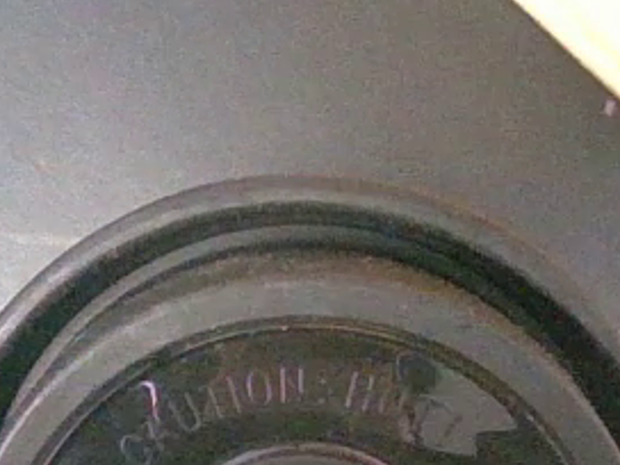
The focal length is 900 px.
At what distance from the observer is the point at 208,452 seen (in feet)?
0.280

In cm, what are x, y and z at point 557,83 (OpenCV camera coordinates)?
(7.6, -4.6, 27.9)

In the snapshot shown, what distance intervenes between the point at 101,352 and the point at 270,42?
0.675 feet

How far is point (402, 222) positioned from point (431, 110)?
0.603 ft

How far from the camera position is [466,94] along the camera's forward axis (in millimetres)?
278

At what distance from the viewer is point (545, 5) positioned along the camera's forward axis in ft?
0.857

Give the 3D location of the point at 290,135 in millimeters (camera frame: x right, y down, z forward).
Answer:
(-6, -30, 276)

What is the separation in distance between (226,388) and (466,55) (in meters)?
0.213

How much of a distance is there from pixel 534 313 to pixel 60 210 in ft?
0.649

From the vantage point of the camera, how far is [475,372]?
0.285 feet

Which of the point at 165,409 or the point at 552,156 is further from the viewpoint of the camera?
the point at 552,156

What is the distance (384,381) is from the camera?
86 mm

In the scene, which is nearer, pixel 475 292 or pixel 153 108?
pixel 475 292

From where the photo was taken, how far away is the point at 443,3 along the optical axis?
0.917ft

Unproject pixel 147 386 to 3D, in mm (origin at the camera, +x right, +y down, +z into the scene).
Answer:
(-16, 15, 85)

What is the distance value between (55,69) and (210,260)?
20.0 cm

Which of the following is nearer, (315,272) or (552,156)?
(315,272)

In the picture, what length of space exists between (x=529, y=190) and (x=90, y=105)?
13.8cm

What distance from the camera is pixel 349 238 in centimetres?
9.9

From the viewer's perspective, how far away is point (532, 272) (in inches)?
4.02

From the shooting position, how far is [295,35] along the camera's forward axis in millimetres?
278
